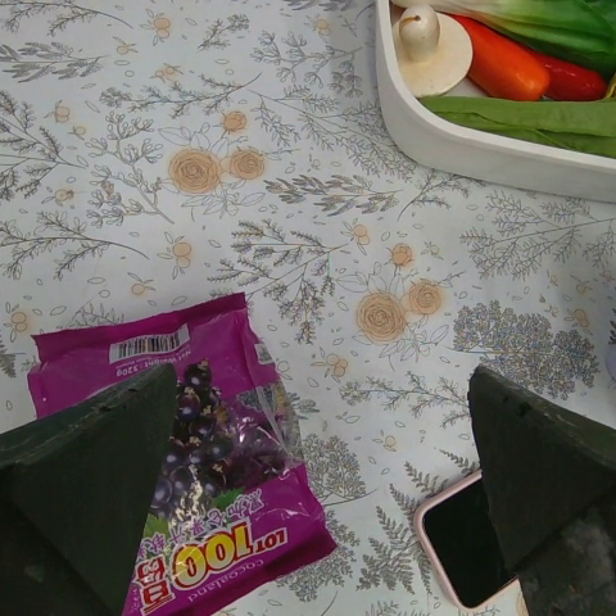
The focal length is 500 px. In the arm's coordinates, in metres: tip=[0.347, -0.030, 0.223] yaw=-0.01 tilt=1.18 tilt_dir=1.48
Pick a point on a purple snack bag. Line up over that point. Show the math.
Purple snack bag: pixel (236, 519)
Where the gripper would land: (270, 419)
Error right in the picture ≈ -0.015 m
Error up in the picture ≈ -0.051 m
Picture right, in the arm's axes = (cos(yaw), sin(yaw)) = (cos(-0.01), sin(-0.01)) = (1.000, -0.010)
Picture up, in the arm's axes = (-sin(yaw), cos(yaw)) = (0.010, 1.000)
Move = error right · picture right + error up · picture up = -0.015 · (1.000, -0.010) + (-0.051) · (0.010, 1.000) = (-0.016, -0.051) m
Target = tip + move = (0.347, -0.030) + (-0.016, -0.051) = (0.331, -0.081) m
Distance to move = √((-0.016)² + (-0.051)²) = 0.053 m
Lined up to begin with (within 0.02 m)? 0.053 ≥ 0.02, so no
